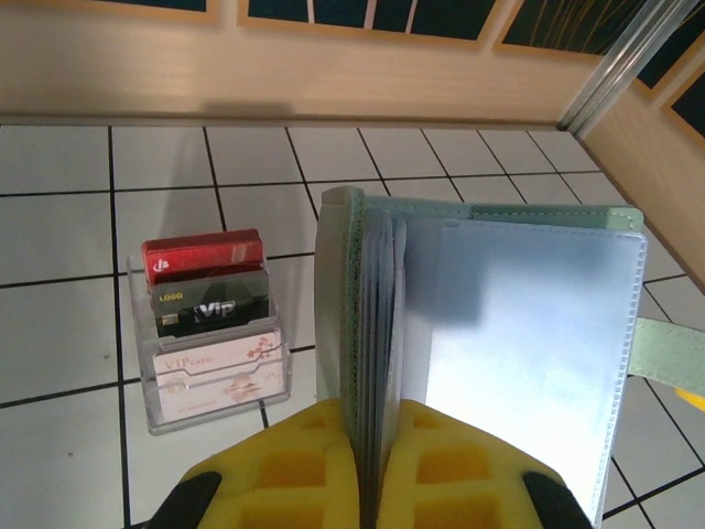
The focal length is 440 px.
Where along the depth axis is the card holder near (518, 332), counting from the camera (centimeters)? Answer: 11.5
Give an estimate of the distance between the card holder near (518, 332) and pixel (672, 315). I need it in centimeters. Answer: 55.2
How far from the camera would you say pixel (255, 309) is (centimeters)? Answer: 34.9
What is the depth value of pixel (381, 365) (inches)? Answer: 2.9
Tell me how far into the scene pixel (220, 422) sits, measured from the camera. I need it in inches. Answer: 13.0
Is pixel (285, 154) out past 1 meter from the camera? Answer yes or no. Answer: No.
